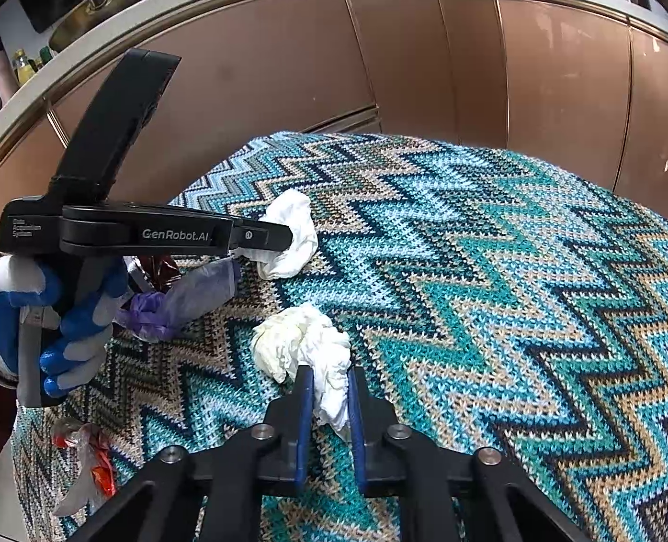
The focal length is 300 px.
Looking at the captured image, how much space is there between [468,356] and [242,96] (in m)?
0.518

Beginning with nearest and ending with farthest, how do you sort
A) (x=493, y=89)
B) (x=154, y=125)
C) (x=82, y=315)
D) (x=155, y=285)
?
(x=82, y=315)
(x=155, y=285)
(x=154, y=125)
(x=493, y=89)

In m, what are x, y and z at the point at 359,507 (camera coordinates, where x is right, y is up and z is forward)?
(0.011, -0.094, 0.090)

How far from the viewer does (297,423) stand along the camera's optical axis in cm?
7.7

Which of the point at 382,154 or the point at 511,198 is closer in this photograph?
the point at 511,198

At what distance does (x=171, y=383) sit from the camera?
0.508 feet

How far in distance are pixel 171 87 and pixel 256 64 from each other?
152 mm

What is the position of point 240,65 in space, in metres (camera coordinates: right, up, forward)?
(-0.157, 0.359, 0.401)

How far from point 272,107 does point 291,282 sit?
43.4 cm

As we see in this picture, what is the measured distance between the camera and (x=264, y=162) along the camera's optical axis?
0.336m

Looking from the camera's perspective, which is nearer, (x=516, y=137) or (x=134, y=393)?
(x=134, y=393)

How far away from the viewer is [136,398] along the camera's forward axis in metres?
0.153

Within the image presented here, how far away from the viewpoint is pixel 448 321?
5.53 inches

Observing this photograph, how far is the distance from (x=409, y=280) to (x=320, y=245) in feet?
0.231

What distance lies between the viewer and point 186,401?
5.67 inches

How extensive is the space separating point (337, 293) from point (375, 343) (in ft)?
0.134

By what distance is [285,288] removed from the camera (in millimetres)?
185

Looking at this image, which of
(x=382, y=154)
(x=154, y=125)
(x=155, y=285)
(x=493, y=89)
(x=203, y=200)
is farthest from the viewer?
(x=493, y=89)

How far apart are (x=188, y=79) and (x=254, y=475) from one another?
1.739 ft

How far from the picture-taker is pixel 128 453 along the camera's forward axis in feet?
0.408

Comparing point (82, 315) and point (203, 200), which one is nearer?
point (82, 315)

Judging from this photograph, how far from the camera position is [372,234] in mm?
199

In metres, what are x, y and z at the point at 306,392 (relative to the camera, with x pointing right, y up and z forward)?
(-0.009, -0.041, 0.094)
